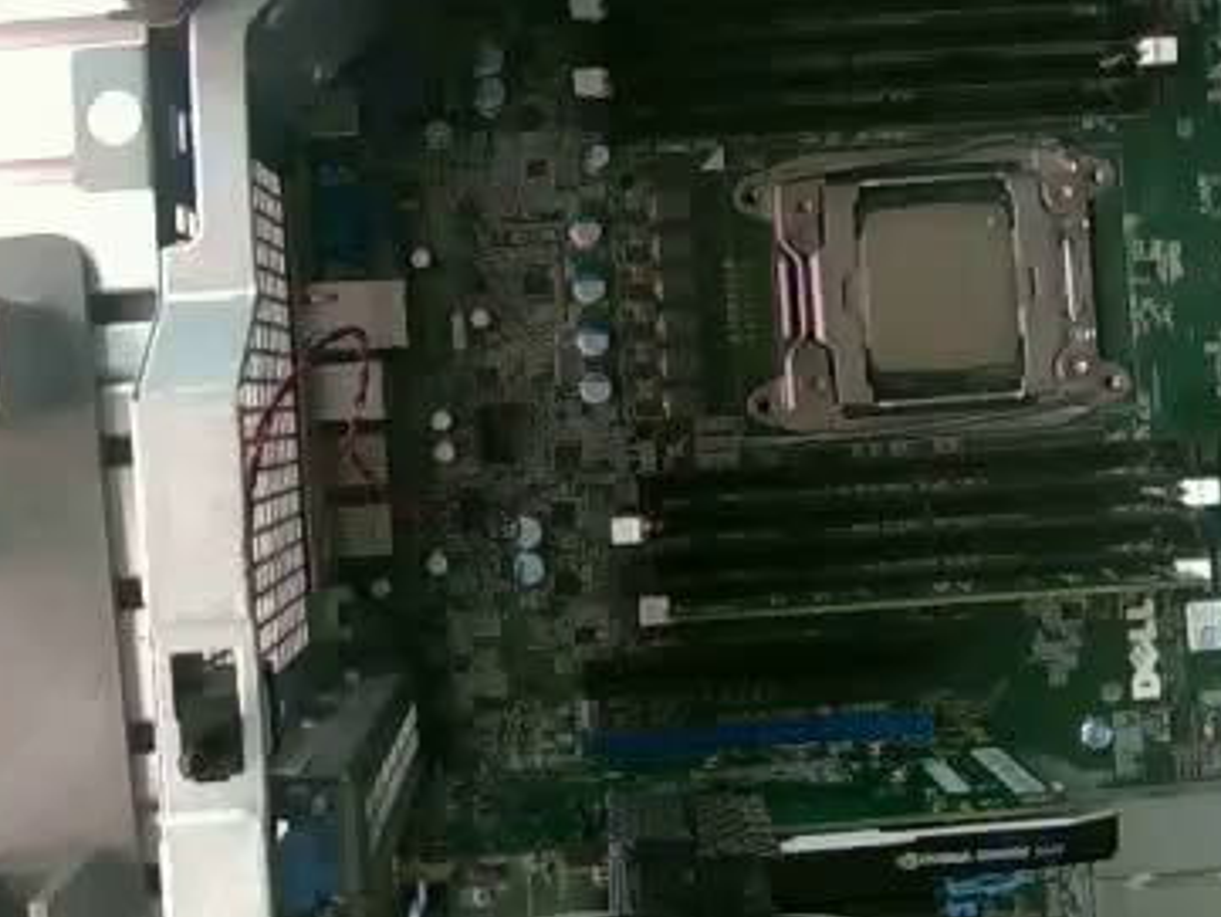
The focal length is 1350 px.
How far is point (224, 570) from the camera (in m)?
0.204
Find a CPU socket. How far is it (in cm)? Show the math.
Position in the image: (935, 302)
Endpoints: (780, 295), (1091, 280)
Span in pixels = sqrt((1091 - 780)**2 + (295 - 280)**2) = 311 px
Physical span ~ 8.3 cm
Distance = focal length * physical span / span in pixels = 1350 * 8.3 / 311 = 36.0 cm
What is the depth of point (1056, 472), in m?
0.354
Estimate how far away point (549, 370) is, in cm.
35.5
